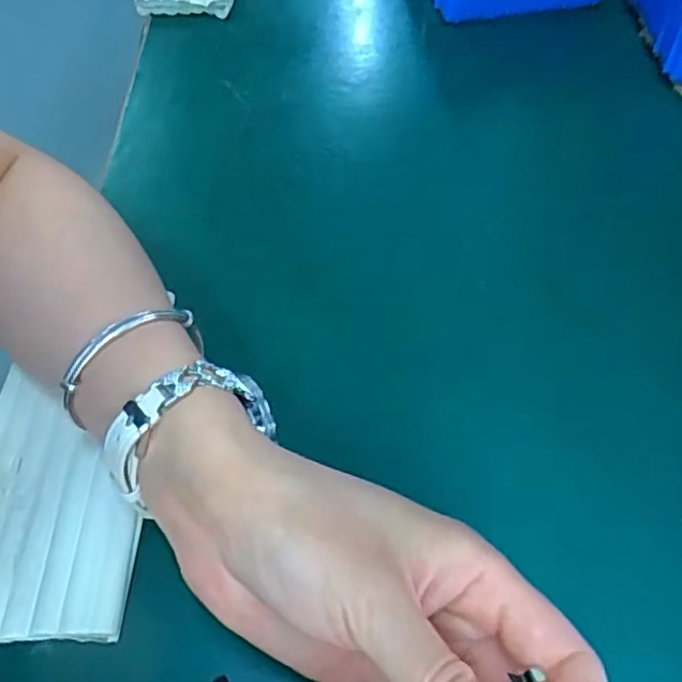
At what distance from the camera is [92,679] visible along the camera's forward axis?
0.268m

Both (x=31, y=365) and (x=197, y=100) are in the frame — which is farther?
(x=197, y=100)

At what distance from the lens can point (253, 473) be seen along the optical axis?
0.691 feet

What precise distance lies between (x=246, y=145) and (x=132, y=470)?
0.862ft

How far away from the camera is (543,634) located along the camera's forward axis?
0.657ft

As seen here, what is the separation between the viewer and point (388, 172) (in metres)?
0.436

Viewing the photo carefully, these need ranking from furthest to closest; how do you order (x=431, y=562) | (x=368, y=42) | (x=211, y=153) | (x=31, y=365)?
(x=368, y=42) → (x=211, y=153) → (x=31, y=365) → (x=431, y=562)

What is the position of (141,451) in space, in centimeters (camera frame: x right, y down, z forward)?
(-7.1, 3.8, 23.4)

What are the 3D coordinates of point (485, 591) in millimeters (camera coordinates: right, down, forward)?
(42, 73, 207)

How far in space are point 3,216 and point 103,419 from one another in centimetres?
11.8

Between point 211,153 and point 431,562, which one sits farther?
point 211,153

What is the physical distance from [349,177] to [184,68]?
0.508ft

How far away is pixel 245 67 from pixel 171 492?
33.7 cm

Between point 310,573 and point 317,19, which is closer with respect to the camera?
point 310,573

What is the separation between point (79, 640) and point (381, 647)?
149 mm

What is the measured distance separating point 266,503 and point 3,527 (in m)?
0.150

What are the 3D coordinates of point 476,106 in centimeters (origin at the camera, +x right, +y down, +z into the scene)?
(9.3, -16.3, 45.1)

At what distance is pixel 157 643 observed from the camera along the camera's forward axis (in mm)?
274

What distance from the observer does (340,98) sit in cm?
45.3

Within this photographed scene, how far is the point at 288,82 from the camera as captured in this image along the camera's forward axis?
45.1cm

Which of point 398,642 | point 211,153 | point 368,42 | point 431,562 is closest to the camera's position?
point 398,642

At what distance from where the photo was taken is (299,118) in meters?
0.445

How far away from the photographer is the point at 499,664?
0.699 ft
